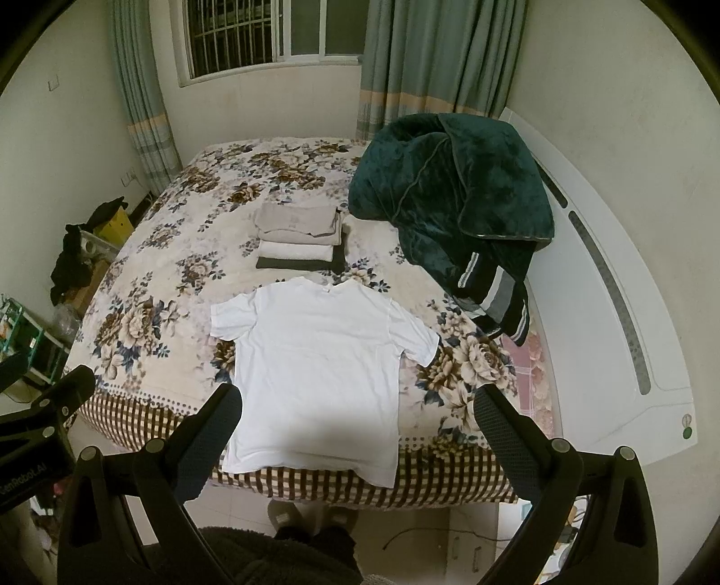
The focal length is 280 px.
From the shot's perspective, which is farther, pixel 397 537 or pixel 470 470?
pixel 397 537

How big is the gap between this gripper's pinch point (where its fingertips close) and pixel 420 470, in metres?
0.606

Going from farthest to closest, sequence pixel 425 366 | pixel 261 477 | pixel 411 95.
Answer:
pixel 411 95 > pixel 425 366 > pixel 261 477

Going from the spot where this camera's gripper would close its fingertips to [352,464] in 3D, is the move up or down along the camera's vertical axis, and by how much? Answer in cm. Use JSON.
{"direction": "down", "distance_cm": 34.6}

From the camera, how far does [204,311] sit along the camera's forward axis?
2.563 feet

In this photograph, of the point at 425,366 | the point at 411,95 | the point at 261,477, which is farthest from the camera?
the point at 411,95

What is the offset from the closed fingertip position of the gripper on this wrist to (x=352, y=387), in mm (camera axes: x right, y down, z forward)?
(-22, 180, 563)

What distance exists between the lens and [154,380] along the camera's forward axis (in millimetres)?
633

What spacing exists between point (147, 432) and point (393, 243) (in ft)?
3.424

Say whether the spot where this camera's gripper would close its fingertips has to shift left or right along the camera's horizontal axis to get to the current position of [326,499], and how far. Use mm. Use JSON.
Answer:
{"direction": "left", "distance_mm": 84}

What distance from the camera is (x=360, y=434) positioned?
24.52 inches

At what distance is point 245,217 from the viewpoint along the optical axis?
1029 millimetres

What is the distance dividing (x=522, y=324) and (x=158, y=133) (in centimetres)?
249.4

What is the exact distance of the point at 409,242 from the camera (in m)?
0.973

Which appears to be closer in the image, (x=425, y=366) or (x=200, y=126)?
(x=425, y=366)

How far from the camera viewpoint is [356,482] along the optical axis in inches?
21.99

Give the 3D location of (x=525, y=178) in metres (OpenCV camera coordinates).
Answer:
(0.611, -0.461, 0.821)

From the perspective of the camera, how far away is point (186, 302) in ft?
2.591

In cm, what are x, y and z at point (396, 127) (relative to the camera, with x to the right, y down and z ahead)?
(16.5, -80.3, 107.8)

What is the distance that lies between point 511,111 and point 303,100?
1289 millimetres

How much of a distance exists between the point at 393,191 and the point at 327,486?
970 millimetres

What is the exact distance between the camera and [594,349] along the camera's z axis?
2.006 feet

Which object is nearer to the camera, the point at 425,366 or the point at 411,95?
the point at 425,366

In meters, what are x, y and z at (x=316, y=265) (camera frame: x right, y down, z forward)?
(-0.146, -0.125, 0.904)

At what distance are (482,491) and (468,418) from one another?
0.216 meters

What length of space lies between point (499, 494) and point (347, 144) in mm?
1732

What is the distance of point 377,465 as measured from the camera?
580 millimetres
